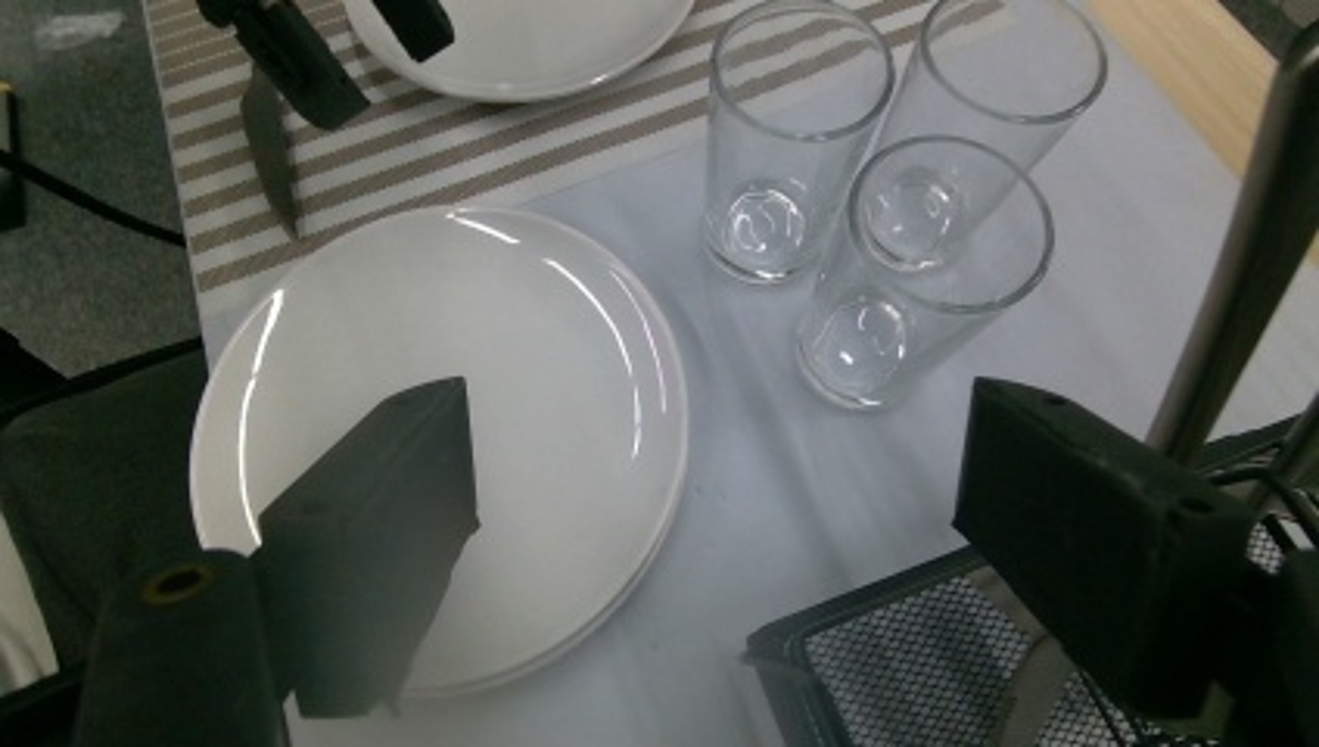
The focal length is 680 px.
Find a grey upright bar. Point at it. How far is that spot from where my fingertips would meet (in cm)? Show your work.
Where the fingertips would meet: pixel (711, 411), depth ~ 11.2 cm
Grey upright bar: pixel (1245, 250), depth ~ 11.1 cm
Forward = object depth - fingertip depth = 11.1 - 11.2 = -0.1 cm
Right of the fingertips ~ 8.8 cm
Down from the fingertips ~ -2.7 cm
Straight-line distance = sqrt(forward**2 + right**2 + down**2) = sqrt((-0.1)**2 + 8.8**2 + (-2.7)**2) = 9.2 cm
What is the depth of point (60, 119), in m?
1.221
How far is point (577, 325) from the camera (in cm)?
30.2
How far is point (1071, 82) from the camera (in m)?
0.239
